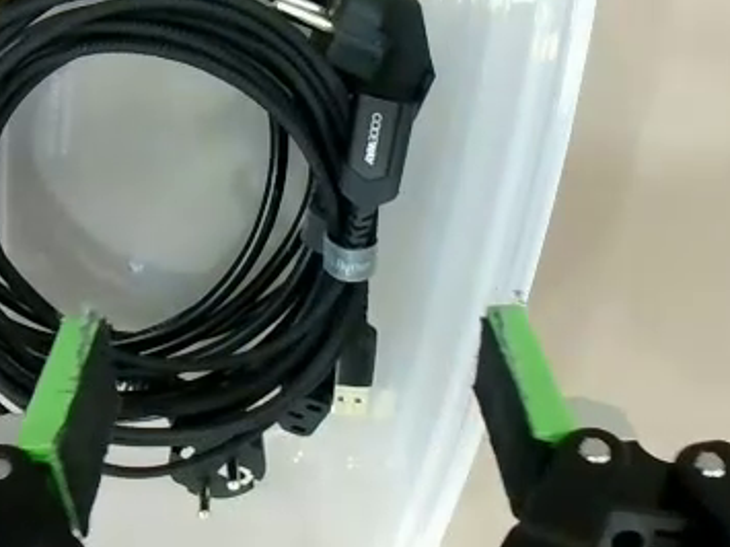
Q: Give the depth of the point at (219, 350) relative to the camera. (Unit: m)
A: 0.261 metres, roughly.
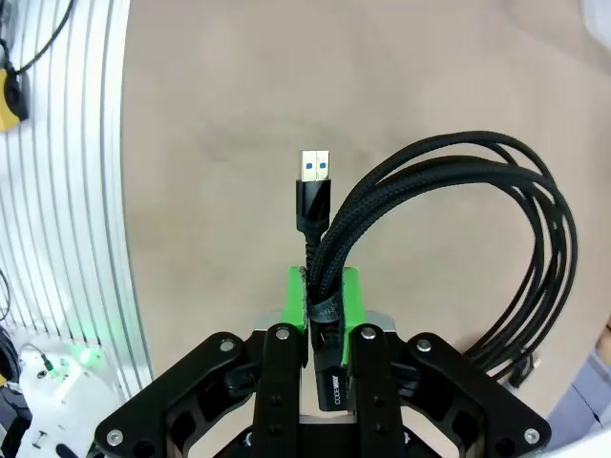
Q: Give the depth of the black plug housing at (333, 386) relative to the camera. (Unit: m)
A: 0.157 metres, roughly.
